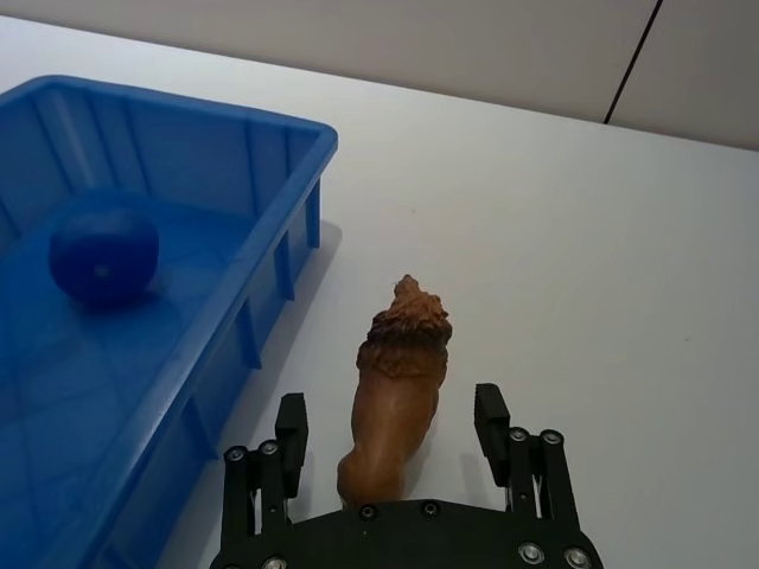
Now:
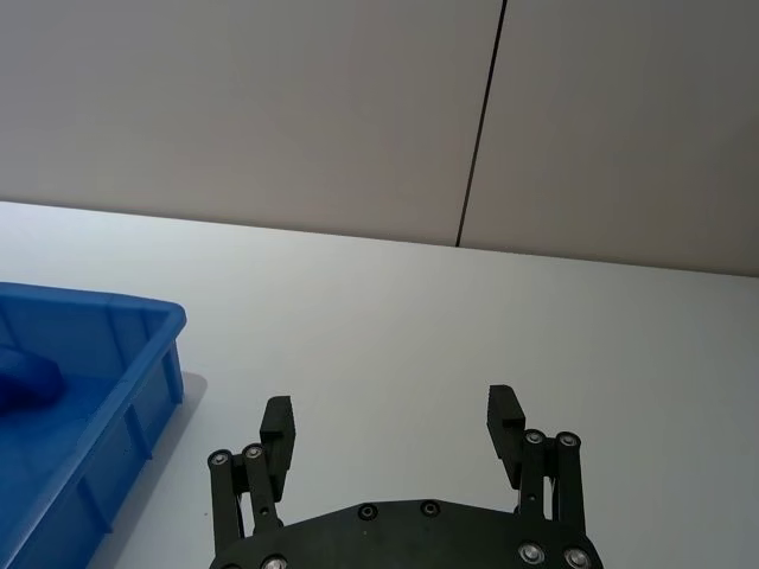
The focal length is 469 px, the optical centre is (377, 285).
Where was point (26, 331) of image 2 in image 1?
[152, 149]
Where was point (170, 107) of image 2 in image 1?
out of view
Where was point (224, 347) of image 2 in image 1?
[355, 200]
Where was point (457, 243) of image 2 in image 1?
[606, 120]
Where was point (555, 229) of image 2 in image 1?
[738, 111]
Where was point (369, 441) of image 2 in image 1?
[533, 315]
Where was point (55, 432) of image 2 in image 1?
[184, 262]
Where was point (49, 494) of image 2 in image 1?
[220, 300]
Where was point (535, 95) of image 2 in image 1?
out of view
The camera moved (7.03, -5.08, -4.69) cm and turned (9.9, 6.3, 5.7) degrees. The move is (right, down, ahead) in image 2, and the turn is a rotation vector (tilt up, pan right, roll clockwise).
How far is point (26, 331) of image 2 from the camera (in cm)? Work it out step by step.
Match in image 1: (152, 149)
Lens distortion: small
Without the rotation = (152, 149) rotated by (-9.9, -6.3, -5.7) degrees = (84, 254)
Shift in y = 254 - 331 = -77 px
Pixels from centre = 254 - 285 = -31 px
Depth = (focal length * move down - pixels from centre * move ahead) / shift = (469 * (-5.08) - (-31) * (-4.69)) / (-77) = (-2382.52 - 145.39) / (-77) = -2527.91 / (-77) = 32.8 cm
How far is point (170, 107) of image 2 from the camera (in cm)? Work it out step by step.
Match in image 1: out of view, so can't triangulate
Depth: about 49.2 cm
